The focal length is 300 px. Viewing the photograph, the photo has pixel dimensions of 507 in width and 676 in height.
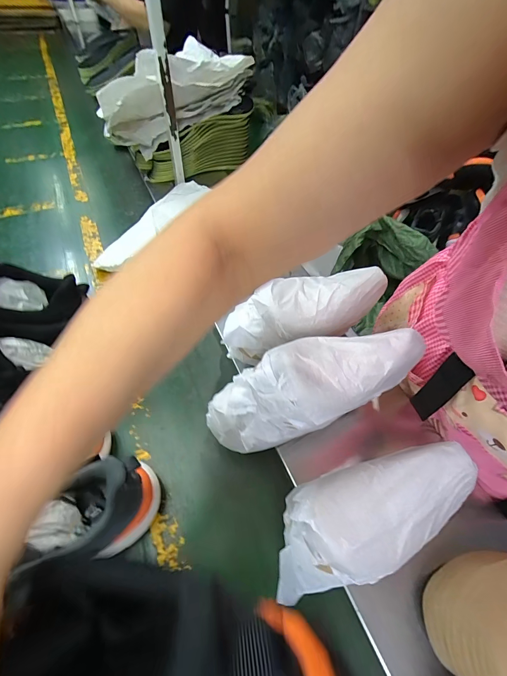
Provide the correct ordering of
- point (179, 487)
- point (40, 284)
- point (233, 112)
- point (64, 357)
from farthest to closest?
point (233, 112)
point (40, 284)
point (179, 487)
point (64, 357)

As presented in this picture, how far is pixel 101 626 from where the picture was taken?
0.501ft

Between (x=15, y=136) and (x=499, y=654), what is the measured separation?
1.812m

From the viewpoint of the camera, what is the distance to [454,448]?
0.339 meters

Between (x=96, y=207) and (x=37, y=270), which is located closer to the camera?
(x=37, y=270)

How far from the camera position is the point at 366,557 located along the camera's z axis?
0.984ft

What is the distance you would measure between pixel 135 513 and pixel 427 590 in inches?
13.36

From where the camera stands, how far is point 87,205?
2.683ft

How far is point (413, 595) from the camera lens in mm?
346

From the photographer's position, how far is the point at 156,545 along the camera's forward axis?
0.376 m

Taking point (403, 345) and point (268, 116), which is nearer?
point (403, 345)

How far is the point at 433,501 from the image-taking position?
0.325 metres

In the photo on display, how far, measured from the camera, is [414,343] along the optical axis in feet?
1.196

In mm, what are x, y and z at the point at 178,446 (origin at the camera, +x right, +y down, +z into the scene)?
(-114, 166, 456)

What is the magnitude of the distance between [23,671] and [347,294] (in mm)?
434

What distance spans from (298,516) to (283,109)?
2.853 m

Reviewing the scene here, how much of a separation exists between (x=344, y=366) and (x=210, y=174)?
2.634 ft

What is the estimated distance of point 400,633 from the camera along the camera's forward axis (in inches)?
12.92

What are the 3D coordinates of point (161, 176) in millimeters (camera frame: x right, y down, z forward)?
(-260, -460, 849)

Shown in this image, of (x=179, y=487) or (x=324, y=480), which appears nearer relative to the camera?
(x=324, y=480)

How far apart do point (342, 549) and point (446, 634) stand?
11.8 centimetres

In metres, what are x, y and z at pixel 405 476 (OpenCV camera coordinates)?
(0.166, 0.152, 0.328)

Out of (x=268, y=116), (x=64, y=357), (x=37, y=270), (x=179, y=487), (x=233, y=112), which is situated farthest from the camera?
(x=268, y=116)
